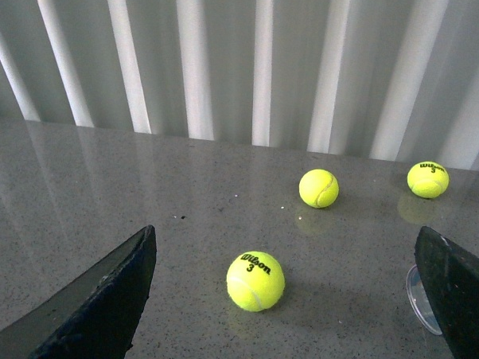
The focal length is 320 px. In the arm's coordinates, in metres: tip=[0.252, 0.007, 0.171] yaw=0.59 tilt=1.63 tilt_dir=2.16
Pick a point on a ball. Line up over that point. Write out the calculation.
Ball: at (255, 279)
Where the gripper would land: below the image
Gap right in the image ≈ -0.001 m
Gap up in the image ≈ 0.181 m
Image right, in the arm's axes = (cos(yaw), sin(yaw)) = (cos(0.59), sin(0.59)) = (0.831, 0.556)
Image up, in the arm's axes = (-sin(yaw), cos(yaw)) = (-0.556, 0.831)
Move = gap right × image right + gap up × image up = -0.001 × (0.831, 0.556) + 0.181 × (-0.556, 0.831) = (-0.101, 0.150) m
New position = tip + move = (0.252, 0.007) + (-0.101, 0.150) = (0.151, 0.157) m
Length of the move = √((-0.101)² + 0.150²) = 0.181 m
Lined up already (within 0.02 m)? 0.181 ≥ 0.02, so no
